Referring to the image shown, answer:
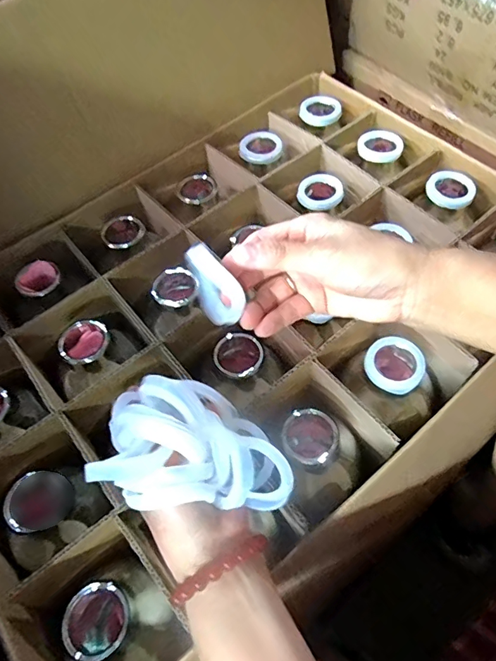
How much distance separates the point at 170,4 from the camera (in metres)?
0.573

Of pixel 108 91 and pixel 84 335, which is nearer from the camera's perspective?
pixel 84 335

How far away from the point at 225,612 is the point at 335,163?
0.536m

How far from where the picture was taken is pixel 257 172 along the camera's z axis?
0.648m

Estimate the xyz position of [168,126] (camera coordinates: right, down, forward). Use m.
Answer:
(-0.105, -0.270, 0.628)

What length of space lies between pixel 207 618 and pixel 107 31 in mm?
594

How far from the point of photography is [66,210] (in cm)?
60.3

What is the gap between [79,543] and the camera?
38.7 centimetres

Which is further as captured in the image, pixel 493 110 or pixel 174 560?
pixel 493 110

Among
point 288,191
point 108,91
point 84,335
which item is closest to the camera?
point 84,335

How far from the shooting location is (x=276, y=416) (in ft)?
1.614

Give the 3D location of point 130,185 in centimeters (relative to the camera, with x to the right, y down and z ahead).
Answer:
(-15.6, -19.2, 62.8)

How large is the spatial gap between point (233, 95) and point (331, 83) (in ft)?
0.517

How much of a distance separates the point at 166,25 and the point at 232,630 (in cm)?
63.0

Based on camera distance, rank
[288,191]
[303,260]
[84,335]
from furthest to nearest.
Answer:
[288,191], [84,335], [303,260]

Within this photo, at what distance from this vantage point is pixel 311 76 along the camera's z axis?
722mm

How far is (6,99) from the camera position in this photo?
52.3 cm

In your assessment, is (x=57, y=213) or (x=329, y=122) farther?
(x=329, y=122)

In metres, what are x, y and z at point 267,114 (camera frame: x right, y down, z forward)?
(0.029, -0.313, 0.688)

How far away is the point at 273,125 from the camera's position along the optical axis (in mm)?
693

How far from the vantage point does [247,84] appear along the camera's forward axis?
2.184 feet

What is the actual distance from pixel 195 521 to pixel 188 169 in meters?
0.503

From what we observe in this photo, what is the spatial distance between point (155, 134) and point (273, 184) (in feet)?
0.551
